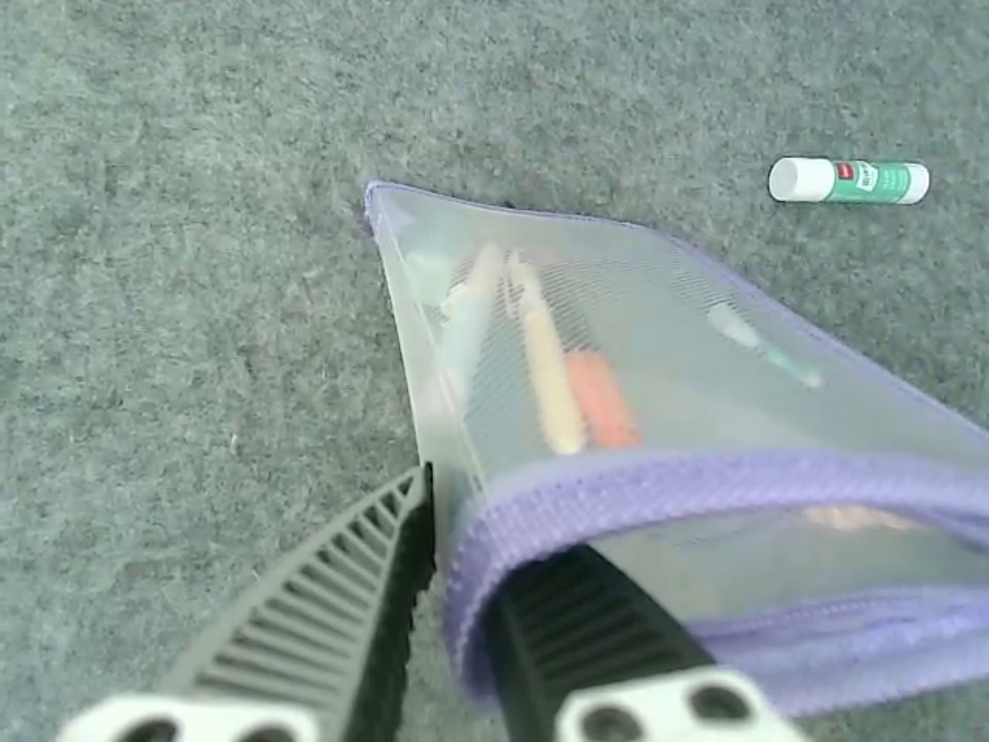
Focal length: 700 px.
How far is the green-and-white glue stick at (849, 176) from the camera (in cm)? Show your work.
Physical span ≈ 1.9 cm
Edge pixels: (849, 201), (850, 161)
Apparent span = √((850 - 849)² + (201 - 161)²) = 40 px
Distance from the camera = focal length × physical span / apparent span = 700 × 1.9 / 40 = 33.2 cm
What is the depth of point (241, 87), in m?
0.27
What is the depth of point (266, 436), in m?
0.26
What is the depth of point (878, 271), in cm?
35.4
